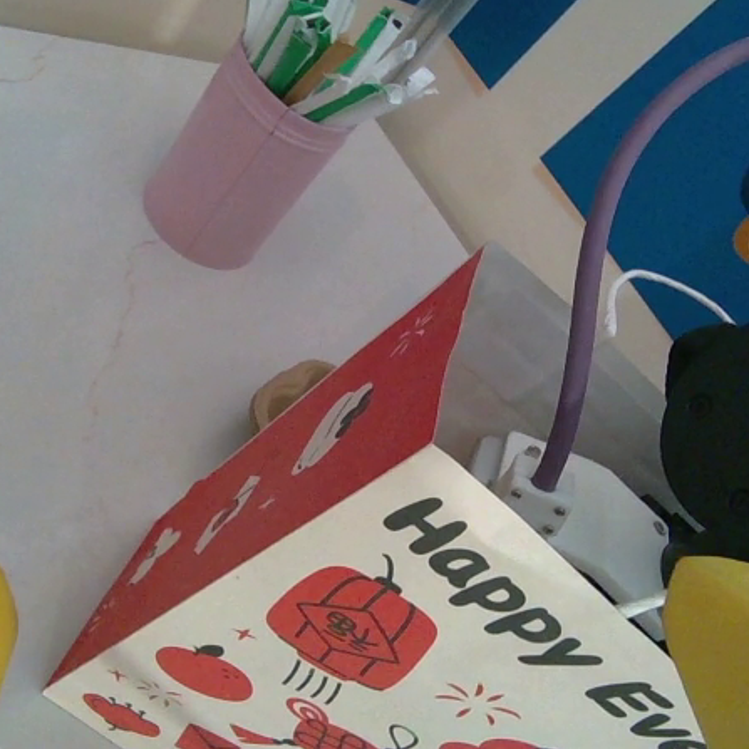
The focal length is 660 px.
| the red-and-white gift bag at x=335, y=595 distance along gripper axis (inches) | 2.8 |
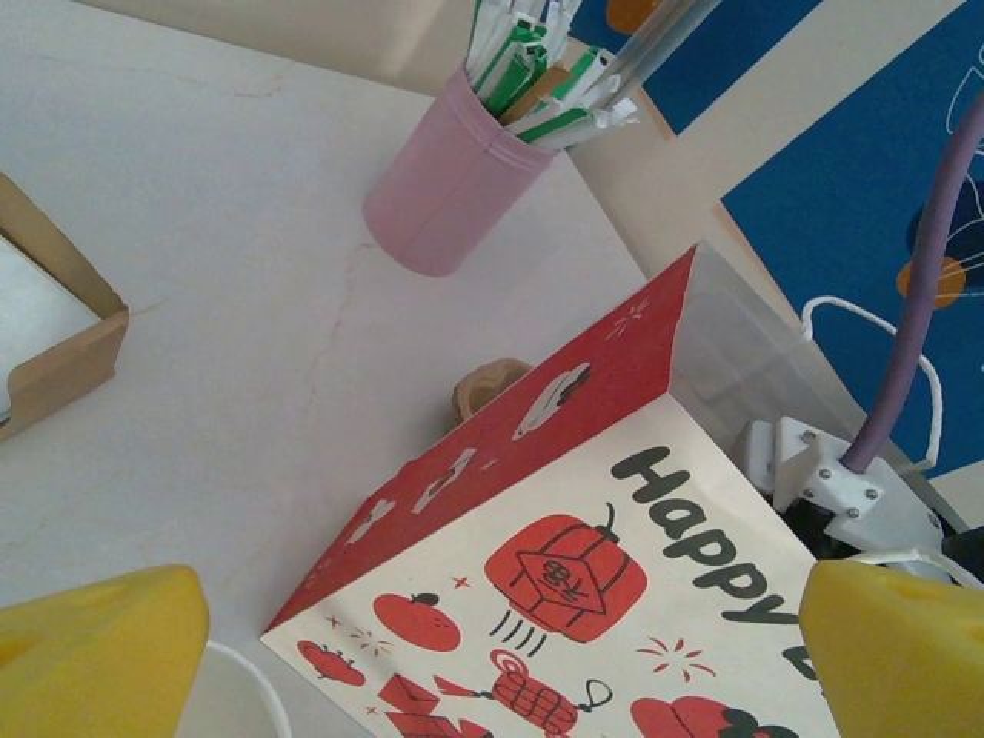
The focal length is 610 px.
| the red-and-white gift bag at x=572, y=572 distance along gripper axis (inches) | 3.1 |
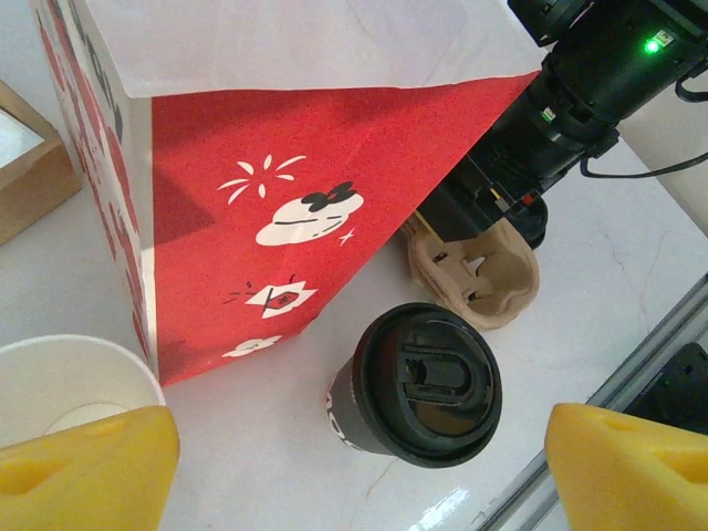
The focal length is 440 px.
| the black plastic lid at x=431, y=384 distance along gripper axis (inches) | 4.1 |
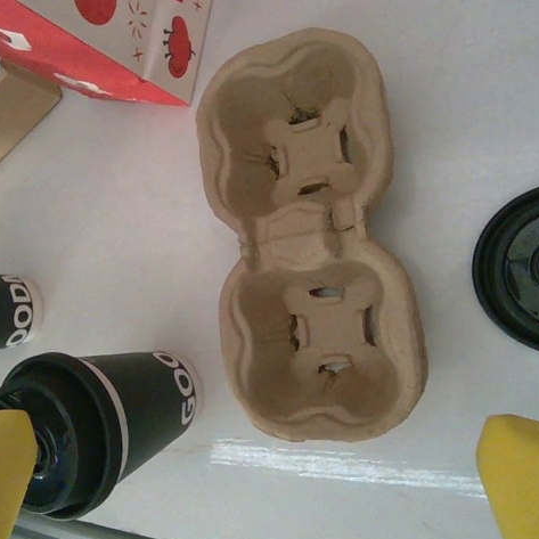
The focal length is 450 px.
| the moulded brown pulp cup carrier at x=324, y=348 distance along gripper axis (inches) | 6.1 |
